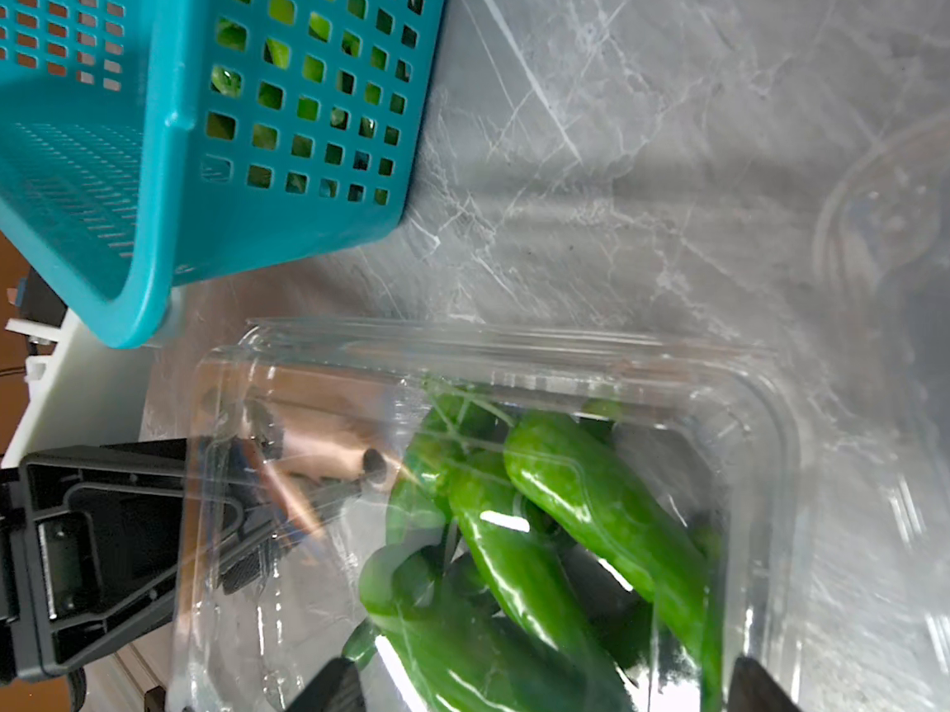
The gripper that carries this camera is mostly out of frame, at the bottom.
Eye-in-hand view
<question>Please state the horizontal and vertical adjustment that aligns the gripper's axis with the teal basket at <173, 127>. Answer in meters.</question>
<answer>left: 0.090, up: 0.077</answer>
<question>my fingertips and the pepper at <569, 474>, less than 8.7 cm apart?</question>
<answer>yes</answer>
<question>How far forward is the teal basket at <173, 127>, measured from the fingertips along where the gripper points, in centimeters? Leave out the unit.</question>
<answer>8.2</answer>
